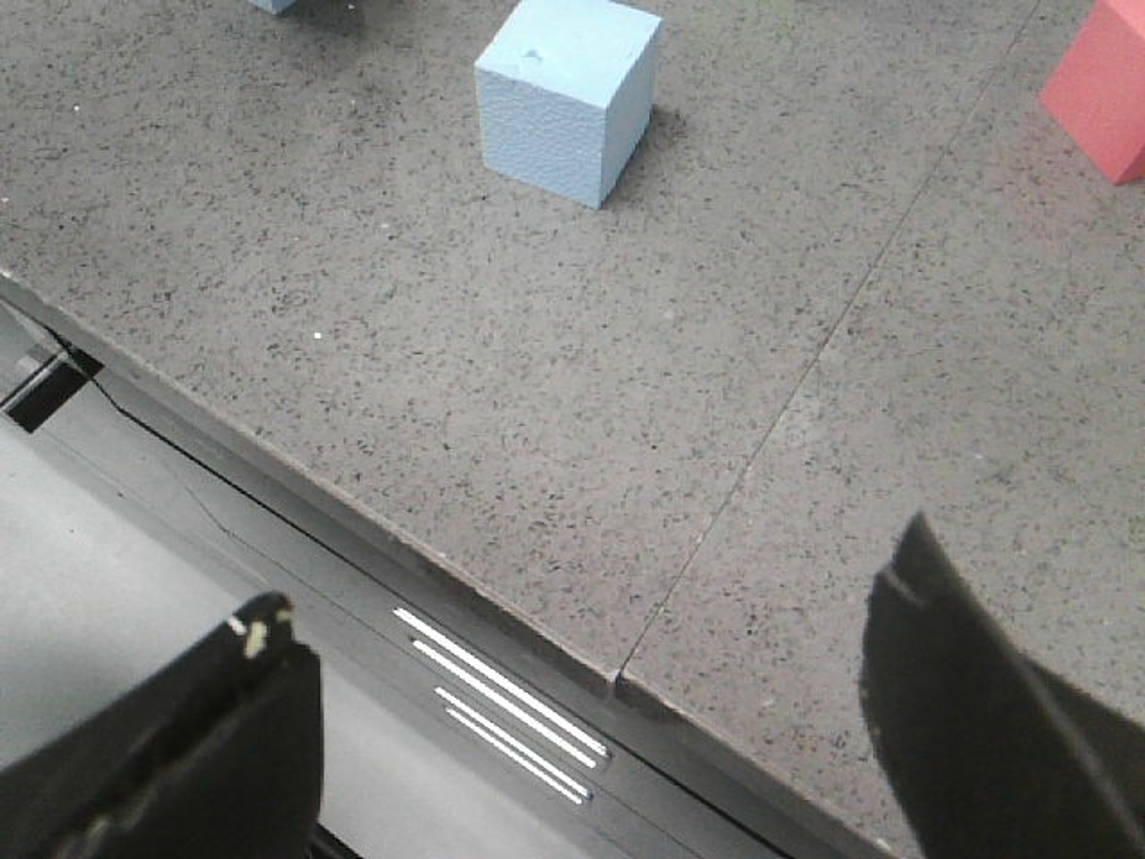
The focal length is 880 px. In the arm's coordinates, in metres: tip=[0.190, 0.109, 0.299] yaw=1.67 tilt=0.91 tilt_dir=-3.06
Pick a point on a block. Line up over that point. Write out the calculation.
Block: pixel (566, 76)
Spot straight below the gripper: (577, 828)
Offset right in the image ≈ 0.000 m
Offset up in the image ≈ 0.268 m
Image right, in the arm's axes = (cos(yaw), sin(yaw)) = (cos(1.67), sin(1.67)) = (-0.099, 0.995)
Image up, in the arm's axes = (-sin(yaw), cos(yaw)) = (-0.995, -0.099)
Move = offset right * image right + offset up * image up = 0.000 * (-0.099, 0.995) + 0.268 * (-0.995, -0.099) = (-0.267, -0.027) m
New position = tip + move = (0.190, 0.109) + (-0.267, -0.027) = (-0.077, 0.082) m
Distance to move = sqrt((-0.267)^2 + (-0.027)^2) = 0.268 m
Lined up before the move (within 0.02 m)? 0.268 >= 0.02, so no
